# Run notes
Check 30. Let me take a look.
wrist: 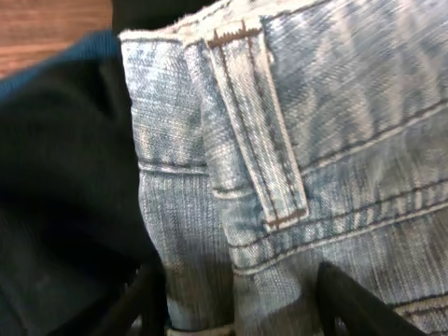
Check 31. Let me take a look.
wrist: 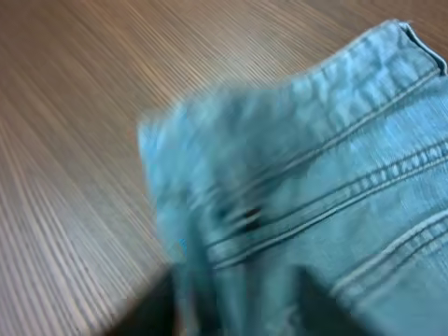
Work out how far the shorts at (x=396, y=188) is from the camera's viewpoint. About 18.2 cm.
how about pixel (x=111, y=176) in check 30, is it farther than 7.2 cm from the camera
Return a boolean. True
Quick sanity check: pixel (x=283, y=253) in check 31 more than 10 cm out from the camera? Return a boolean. True
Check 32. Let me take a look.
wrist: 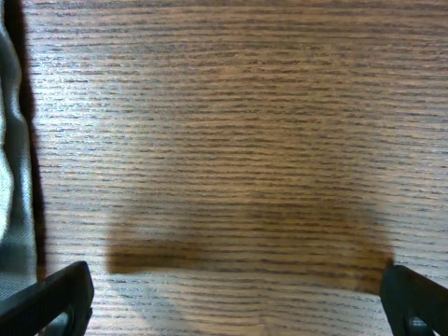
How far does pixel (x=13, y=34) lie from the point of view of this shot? About 9.4 cm.
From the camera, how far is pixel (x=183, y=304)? About 10.5 cm.
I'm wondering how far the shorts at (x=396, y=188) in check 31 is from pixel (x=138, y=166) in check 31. About 17.8 cm.
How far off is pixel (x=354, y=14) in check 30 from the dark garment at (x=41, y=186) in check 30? About 10.9 cm.
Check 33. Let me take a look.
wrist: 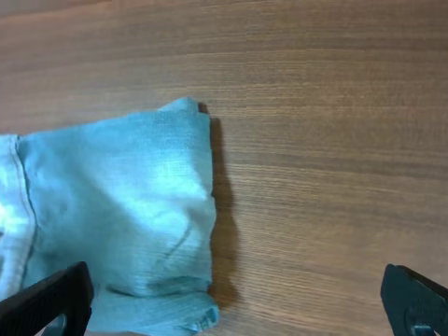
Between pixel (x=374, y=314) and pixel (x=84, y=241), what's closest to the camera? Pixel (x=374, y=314).
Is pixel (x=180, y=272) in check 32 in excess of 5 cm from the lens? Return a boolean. True
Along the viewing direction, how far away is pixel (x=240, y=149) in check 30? About 8.8 cm.
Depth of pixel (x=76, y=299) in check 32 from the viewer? About 8.8 cm.
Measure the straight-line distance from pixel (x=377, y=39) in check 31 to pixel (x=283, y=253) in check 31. About 15.9 cm.
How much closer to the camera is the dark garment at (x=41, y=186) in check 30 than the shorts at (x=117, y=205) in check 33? 23.2 cm.
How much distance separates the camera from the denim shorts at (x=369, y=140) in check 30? About 8.9 cm.
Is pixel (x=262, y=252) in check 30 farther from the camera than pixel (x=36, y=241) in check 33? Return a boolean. False
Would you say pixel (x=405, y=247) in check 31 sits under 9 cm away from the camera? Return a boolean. False
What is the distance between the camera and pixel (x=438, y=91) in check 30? About 8.8 cm.
